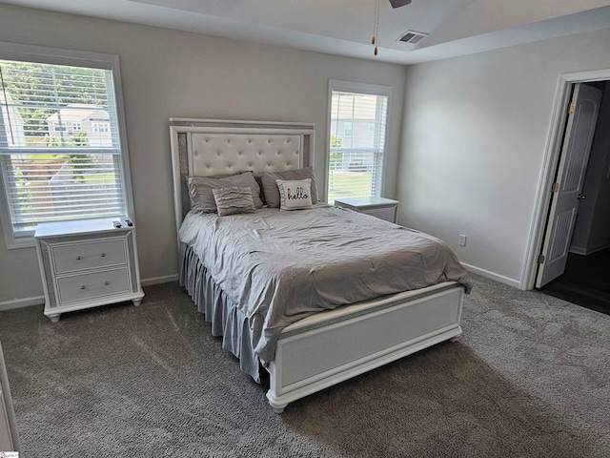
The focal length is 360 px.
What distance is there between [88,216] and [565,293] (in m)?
4.72

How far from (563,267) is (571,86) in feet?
6.61

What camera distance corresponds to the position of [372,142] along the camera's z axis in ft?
15.7

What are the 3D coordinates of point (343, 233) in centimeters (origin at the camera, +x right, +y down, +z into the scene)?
(30, 3, 277)

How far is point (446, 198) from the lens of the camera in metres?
4.43

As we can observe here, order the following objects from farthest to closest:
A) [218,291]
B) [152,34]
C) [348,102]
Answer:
[348,102]
[152,34]
[218,291]

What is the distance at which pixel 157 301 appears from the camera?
3.29 m

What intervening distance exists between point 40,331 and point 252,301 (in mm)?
1899

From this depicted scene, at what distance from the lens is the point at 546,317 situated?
316 centimetres

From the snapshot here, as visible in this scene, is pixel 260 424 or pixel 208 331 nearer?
pixel 260 424

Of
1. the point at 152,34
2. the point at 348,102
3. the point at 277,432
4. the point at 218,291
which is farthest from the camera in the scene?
the point at 348,102

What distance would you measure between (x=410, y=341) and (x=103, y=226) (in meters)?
2.59

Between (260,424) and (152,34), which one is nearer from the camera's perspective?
(260,424)

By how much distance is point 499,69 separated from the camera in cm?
366

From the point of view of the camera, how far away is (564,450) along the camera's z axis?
5.99 feet

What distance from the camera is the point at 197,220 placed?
3170mm

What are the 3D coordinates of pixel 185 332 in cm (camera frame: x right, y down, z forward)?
(-93, 81, 281)

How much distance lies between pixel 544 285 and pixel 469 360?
6.26 feet

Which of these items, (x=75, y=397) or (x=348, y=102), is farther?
(x=348, y=102)

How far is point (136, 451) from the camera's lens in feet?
5.76

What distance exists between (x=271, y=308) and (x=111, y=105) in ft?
8.16

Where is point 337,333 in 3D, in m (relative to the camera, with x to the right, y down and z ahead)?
(0.19, 0.62, 2.13)

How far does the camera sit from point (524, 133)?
140 inches
